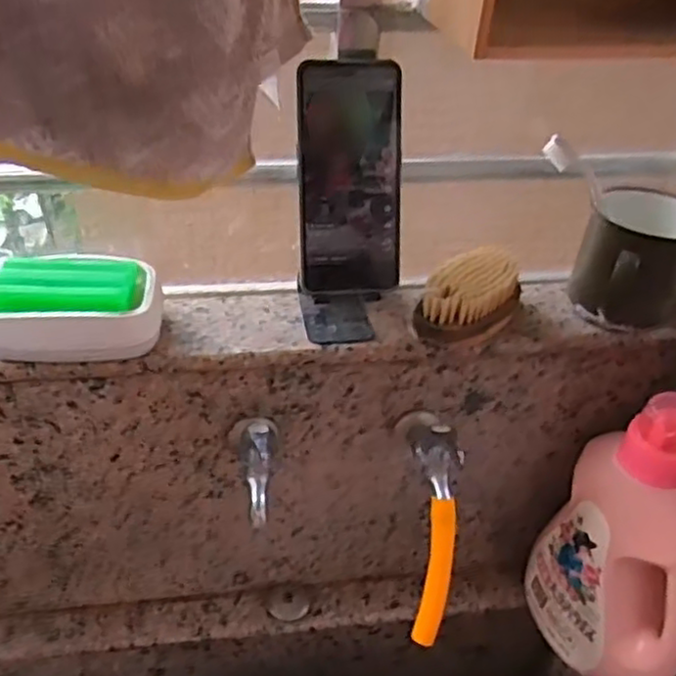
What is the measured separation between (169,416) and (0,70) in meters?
0.279

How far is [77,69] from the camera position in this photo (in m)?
0.437

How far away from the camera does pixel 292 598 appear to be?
718 mm

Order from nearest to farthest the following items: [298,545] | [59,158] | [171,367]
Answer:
[59,158] < [171,367] < [298,545]

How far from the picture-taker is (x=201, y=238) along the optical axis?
0.589 m

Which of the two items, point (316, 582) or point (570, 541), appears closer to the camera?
point (570, 541)

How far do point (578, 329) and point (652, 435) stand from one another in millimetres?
108

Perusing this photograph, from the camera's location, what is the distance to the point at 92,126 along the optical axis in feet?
1.506

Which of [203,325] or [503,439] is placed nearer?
[203,325]

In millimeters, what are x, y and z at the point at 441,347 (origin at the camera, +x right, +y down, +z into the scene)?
(85, 11, 584)

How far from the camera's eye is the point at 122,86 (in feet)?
1.475

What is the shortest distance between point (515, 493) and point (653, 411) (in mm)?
211

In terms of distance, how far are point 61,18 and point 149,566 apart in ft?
1.642

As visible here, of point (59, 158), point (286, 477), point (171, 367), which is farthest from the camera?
point (286, 477)

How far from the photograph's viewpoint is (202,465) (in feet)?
2.039

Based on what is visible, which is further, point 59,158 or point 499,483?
point 499,483

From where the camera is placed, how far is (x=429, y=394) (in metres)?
0.624

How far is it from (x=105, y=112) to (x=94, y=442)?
0.274m

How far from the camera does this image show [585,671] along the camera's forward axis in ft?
2.210

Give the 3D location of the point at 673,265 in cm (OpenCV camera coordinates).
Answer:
(26.9, -5.5, 58.5)

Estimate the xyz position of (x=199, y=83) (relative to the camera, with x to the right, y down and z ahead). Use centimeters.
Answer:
(-9.1, -16.2, 46.7)

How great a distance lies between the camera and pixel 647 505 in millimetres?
577

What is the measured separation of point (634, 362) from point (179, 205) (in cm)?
42.0
